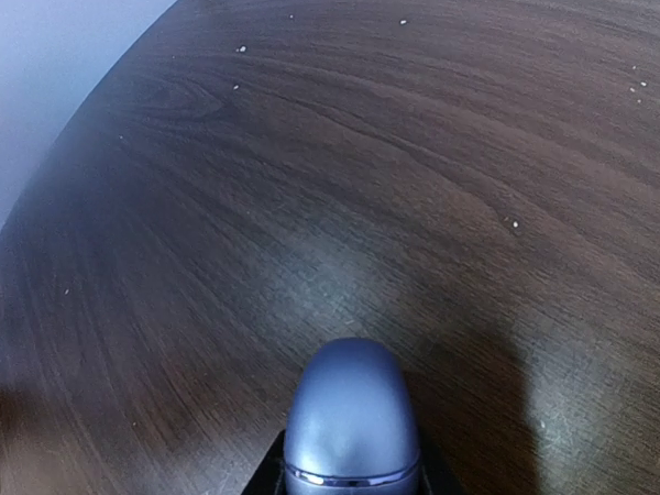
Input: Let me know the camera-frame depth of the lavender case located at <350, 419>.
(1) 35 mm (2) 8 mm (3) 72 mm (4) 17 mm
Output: 3
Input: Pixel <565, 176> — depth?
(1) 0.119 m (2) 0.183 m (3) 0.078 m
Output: 1
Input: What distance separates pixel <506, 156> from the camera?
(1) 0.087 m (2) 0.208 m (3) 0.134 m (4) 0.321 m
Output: 3
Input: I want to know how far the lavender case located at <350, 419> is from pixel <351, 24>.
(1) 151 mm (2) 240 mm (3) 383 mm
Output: 2
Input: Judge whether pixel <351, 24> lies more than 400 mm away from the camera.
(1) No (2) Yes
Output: 1
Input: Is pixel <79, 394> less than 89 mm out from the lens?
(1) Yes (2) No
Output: 2
